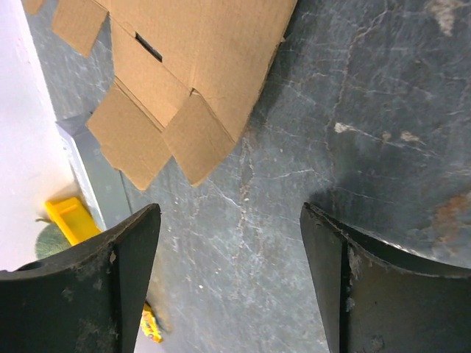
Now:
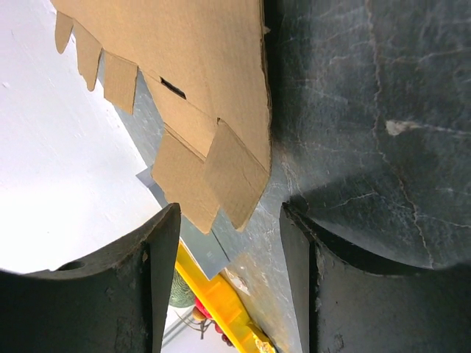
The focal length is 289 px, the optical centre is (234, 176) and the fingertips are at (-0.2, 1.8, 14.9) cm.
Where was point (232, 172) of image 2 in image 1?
[198, 136]
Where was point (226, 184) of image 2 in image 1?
[189, 146]
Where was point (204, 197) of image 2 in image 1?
[148, 156]
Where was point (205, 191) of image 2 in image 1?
[150, 151]
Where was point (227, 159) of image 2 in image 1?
[195, 125]
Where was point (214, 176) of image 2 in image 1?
[177, 136]
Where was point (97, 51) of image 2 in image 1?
out of view
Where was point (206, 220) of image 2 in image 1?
[145, 178]
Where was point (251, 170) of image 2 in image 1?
[218, 138]
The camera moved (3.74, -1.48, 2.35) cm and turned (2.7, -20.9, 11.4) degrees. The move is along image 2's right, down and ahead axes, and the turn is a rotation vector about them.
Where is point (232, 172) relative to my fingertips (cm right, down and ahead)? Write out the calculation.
Match in image 1: (198, 136)
Lens distortion: small
With the camera's turn undone = (198, 136) rotated by (-2.7, 20.9, -11.4) degrees = (298, 147)
Shift in x = 298 - 232 = 66 px
Pixels from centre = 298 - 234 = 64 px
Depth = (focal length * move right - pixels from centre * move ahead) / shift = (289 * 3.74 - 64 * 2.35) / 66 = (1080.86 - 150.4) / 66 = 930.46 / 66 = 14.1 cm
Right of the camera = (x - centre x) * depth / focal length = (232 - 234) * 14.1 / 289 = -0.1 cm
Down from the camera = (y - centre y) * depth / focal length = (172 - 176) * 14.1 / 289 = -0.2 cm
From the fingertips = (right, down, depth) - fingertips = (-0.1, -0.2, 14.1) - (-0.2, 1.8, 14.9) = (0.1, -2.0, -0.8) cm
Would closing now pinch that exact spot? no
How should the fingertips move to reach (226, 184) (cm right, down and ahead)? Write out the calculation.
Match in image 1: (189, 146)
Lens distortion: small
With the camera's turn undone = (189, 146) rotated by (-2.7, 20.9, -11.4) degrees = (291, 159)
Shift in x = 291 - 226 = 65 px
Pixels from centre = 291 - 234 = 57 px
Depth = (focal length * move right - pixels from centre * move ahead) / shift = (289 * 3.74 - 57 * 2.35) / 65 = (1080.86 - 133.95) / 65 = 946.91 / 65 = 14.6 cm
Right of the camera = (x - centre x) * depth / focal length = (226 - 234) * 14.6 / 289 = -0.4 cm
Down from the camera = (y - centre y) * depth / focal length = (184 - 176) * 14.6 / 289 = 0.4 cm
From the fingertips = (right, down, depth) - fingertips = (-0.4, 0.4, 14.6) - (-0.2, 1.8, 14.9) = (-0.2, -1.4, -0.3) cm
Would closing now pinch that exact spot? maybe
